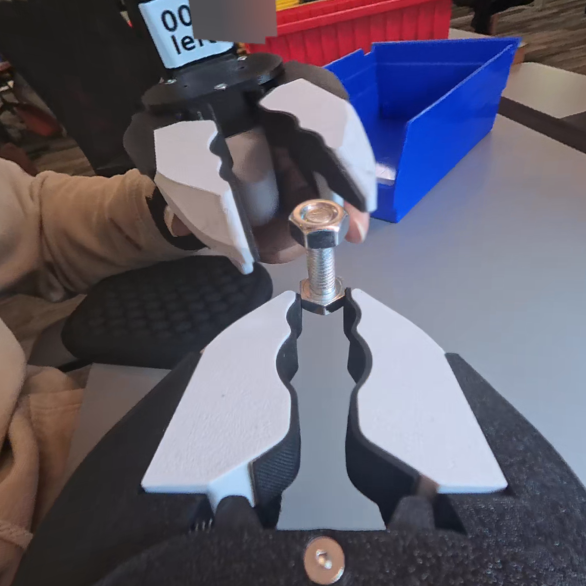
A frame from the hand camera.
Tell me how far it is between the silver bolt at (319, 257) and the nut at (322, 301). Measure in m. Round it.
roughly 0.02 m
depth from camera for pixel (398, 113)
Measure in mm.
roughly 566 mm
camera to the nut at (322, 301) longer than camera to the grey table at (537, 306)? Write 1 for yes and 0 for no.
0
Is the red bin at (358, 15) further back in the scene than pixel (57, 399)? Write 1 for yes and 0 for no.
1
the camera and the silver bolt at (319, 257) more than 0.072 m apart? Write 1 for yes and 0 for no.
1
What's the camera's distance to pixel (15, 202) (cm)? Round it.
roughly 35 cm
